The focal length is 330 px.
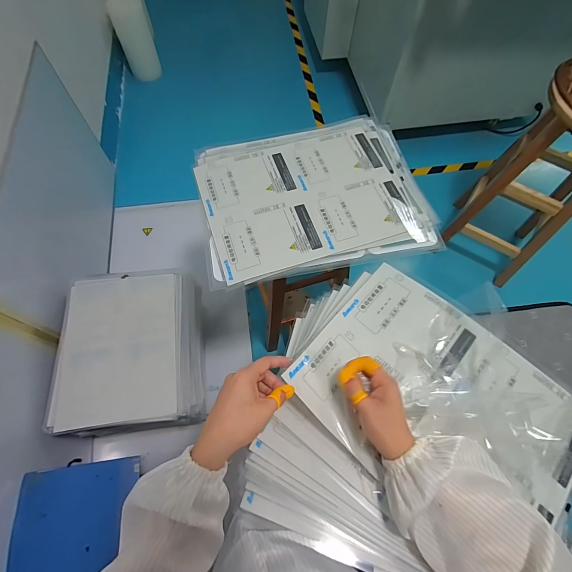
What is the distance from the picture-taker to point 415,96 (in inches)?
53.56

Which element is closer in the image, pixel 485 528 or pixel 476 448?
pixel 485 528

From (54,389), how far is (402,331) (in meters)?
0.867

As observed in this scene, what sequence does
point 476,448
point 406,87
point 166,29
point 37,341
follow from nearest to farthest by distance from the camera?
point 476,448
point 37,341
point 406,87
point 166,29

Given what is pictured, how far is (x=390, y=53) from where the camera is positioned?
1.514 metres

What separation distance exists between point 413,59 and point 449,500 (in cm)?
140.3

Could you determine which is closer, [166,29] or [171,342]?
[171,342]

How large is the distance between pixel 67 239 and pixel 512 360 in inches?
47.49

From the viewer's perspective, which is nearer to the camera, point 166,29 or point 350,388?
point 350,388

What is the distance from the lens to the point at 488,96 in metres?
1.417

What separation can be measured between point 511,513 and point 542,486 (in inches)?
5.14

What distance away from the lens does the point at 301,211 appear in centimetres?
61.7

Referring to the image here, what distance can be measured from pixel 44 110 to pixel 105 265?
54.6cm

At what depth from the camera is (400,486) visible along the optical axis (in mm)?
366

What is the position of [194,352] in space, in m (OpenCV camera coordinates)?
(-0.259, 0.187, 0.921)

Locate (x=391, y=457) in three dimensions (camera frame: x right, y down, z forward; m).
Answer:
(0.122, 0.198, 0.377)

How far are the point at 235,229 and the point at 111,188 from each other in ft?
3.814

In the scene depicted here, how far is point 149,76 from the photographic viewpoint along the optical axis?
1832mm

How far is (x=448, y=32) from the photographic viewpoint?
115.1cm

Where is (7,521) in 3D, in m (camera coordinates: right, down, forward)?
(-0.585, 0.496, 0.687)

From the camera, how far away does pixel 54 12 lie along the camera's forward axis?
48.61 inches

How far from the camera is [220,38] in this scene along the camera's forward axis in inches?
83.14

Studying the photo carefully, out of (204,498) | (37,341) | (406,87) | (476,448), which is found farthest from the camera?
(406,87)
